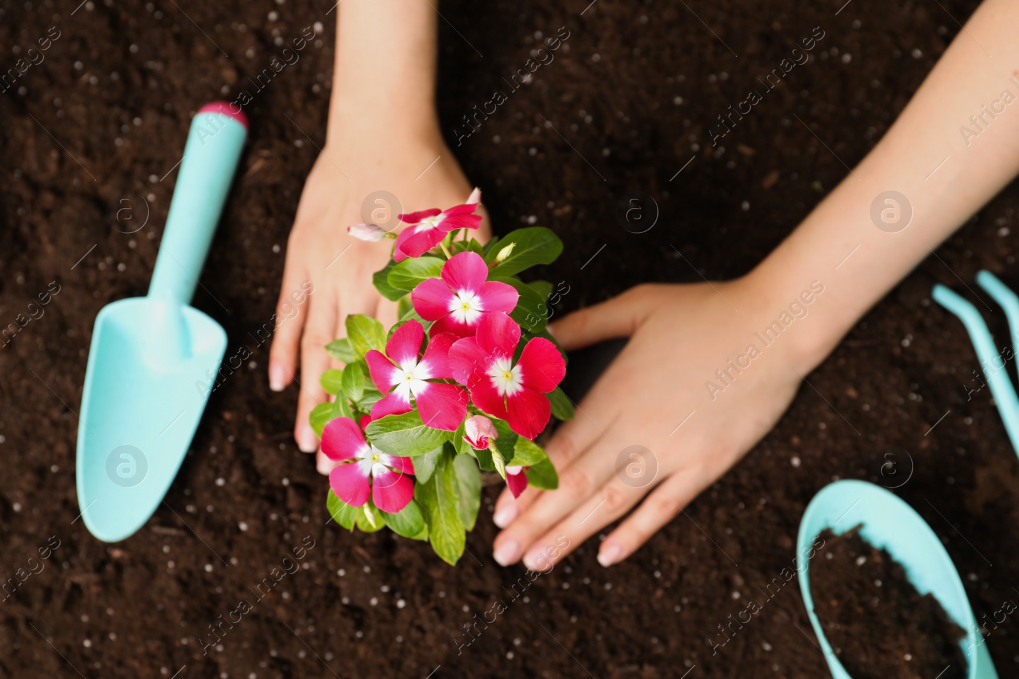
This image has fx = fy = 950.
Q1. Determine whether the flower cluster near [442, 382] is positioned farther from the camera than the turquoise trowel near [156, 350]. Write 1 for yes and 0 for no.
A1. 0

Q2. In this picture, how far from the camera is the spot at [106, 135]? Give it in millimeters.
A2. 573 millimeters.

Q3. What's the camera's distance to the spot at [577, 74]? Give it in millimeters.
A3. 576 millimeters.

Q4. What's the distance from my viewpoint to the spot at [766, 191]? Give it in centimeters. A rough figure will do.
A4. 57 centimeters.

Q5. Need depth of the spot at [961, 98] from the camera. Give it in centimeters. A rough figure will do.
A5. 46 centimeters.

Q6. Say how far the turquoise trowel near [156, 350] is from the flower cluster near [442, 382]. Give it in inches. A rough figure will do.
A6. 10 inches.

